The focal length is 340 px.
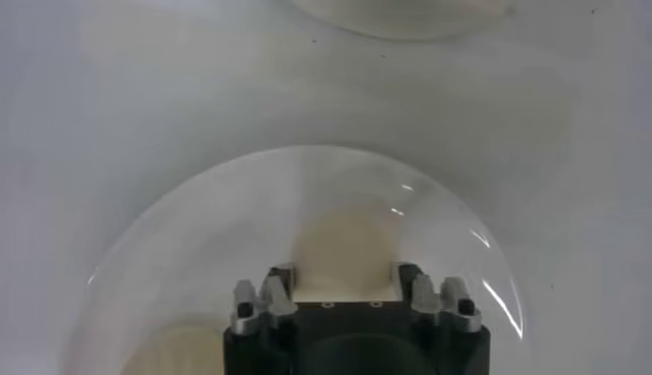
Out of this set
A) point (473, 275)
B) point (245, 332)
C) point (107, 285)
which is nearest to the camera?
point (245, 332)

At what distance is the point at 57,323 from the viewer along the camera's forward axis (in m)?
0.219

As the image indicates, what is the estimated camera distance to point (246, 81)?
0.759 ft

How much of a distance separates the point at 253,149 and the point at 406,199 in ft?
0.375

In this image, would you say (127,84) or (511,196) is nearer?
(127,84)

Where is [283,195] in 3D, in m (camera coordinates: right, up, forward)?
(-0.030, -0.001, 0.229)

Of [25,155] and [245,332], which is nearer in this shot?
[245,332]

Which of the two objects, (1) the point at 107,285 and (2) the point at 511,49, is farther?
(2) the point at 511,49

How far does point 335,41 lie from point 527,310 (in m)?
0.254

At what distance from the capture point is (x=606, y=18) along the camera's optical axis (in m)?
0.270

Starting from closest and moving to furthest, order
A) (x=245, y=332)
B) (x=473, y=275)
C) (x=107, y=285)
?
(x=245, y=332)
(x=107, y=285)
(x=473, y=275)

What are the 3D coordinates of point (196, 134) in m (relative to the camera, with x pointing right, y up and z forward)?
(-0.090, 0.041, 0.228)

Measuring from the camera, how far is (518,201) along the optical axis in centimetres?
26.3

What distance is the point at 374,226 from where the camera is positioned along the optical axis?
0.235 metres

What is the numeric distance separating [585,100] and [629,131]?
0.049 metres

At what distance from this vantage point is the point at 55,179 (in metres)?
0.217

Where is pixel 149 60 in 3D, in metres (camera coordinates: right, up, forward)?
(-0.120, 0.089, 0.222)

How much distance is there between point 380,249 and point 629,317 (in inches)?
8.97

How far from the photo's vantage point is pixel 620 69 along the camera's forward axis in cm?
27.3

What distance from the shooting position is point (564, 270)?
10.69 inches

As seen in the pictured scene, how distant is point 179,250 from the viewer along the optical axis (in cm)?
22.2

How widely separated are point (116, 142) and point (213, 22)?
4.06 inches

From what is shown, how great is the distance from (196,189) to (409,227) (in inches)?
5.90
